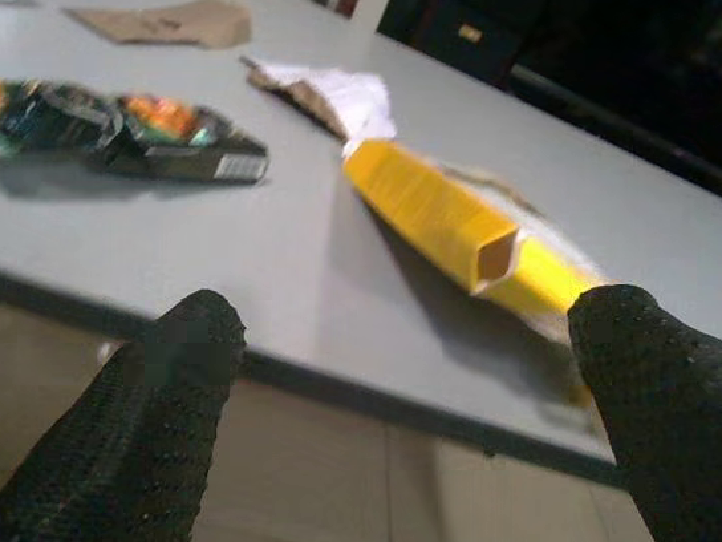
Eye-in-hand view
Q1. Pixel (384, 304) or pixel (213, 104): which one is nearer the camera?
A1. Pixel (384, 304)

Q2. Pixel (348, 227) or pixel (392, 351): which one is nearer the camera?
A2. Pixel (392, 351)

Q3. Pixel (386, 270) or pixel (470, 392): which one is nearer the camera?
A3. Pixel (470, 392)

